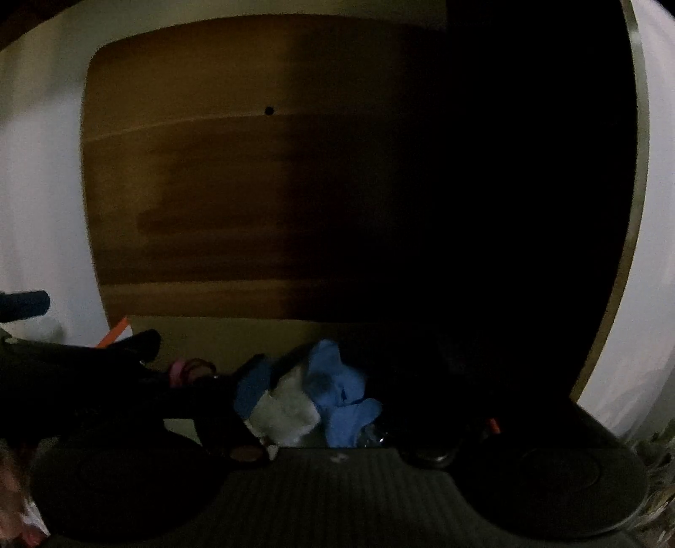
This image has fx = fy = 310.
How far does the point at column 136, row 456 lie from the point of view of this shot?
0.049 meters.
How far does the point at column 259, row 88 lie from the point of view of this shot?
0.202 meters.
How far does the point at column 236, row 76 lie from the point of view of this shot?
0.195 meters.
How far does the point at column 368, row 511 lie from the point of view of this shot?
0.041 meters.
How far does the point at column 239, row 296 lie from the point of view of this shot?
0.268 meters.
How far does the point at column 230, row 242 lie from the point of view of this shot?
0.249 meters.
